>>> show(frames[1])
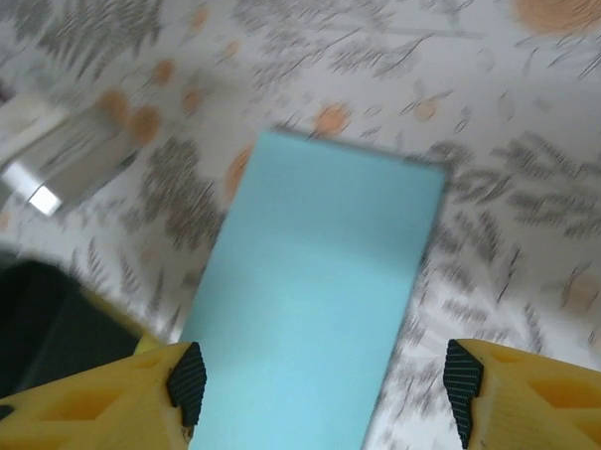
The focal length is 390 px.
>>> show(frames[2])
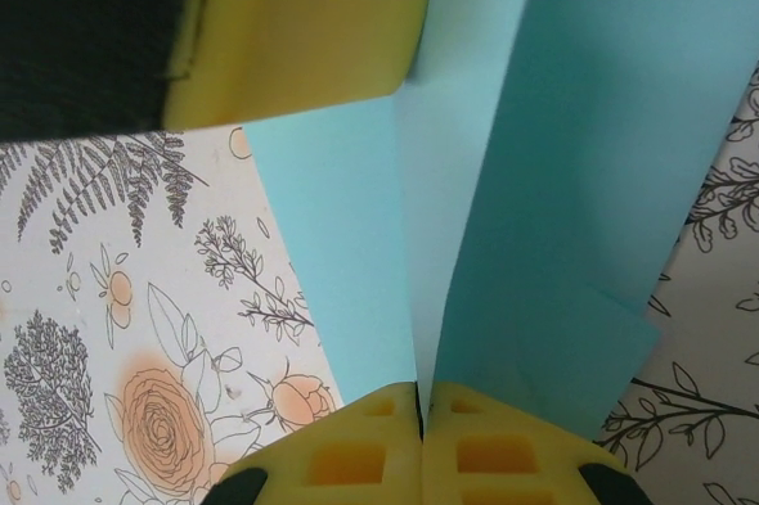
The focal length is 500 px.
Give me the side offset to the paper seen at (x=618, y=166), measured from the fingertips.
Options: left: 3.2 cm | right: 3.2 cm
right: 3.2 cm

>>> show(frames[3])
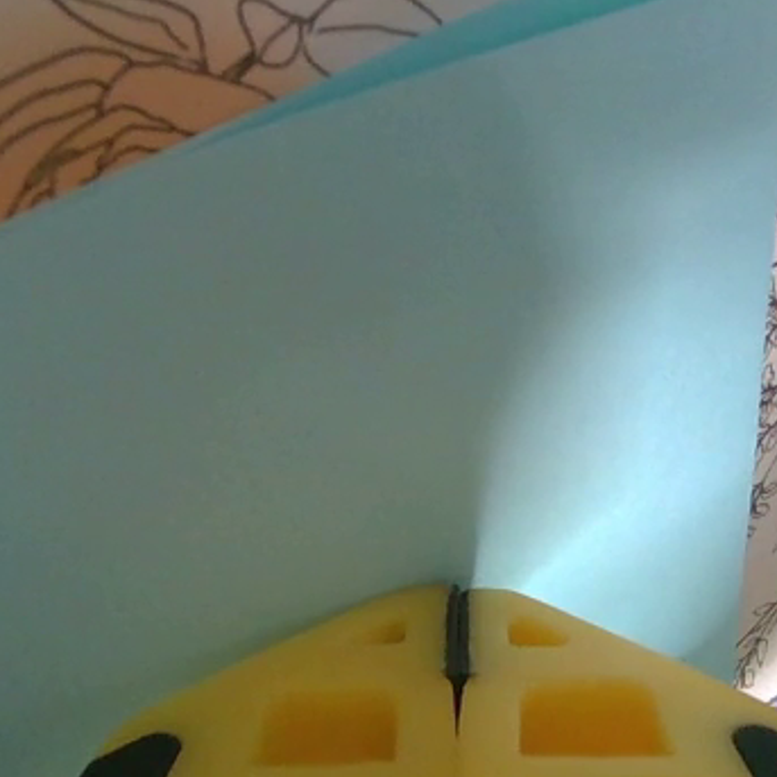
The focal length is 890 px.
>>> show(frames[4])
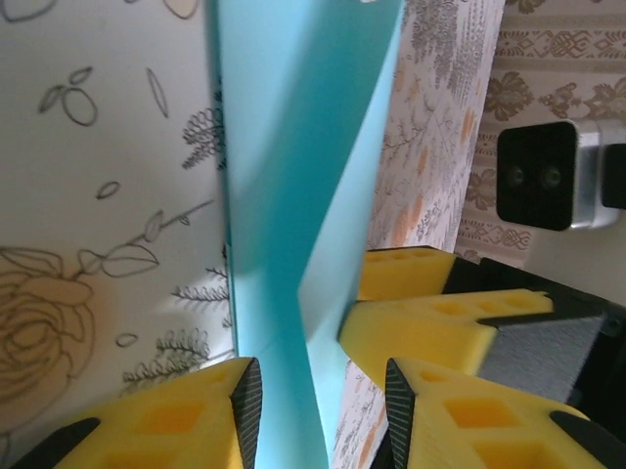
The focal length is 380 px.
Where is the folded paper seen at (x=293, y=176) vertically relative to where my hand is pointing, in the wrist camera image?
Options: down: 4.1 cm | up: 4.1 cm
up: 4.1 cm

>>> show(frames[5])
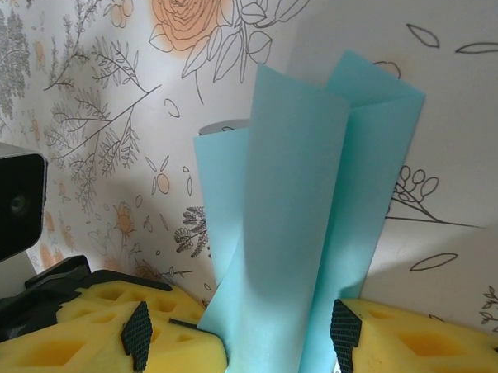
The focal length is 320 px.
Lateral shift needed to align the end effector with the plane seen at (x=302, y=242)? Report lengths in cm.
Right: 1.5 cm.

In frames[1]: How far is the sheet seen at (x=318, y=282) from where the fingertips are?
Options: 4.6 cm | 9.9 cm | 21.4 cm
9.9 cm

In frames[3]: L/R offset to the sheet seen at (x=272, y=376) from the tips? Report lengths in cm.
Left: 1.4 cm.

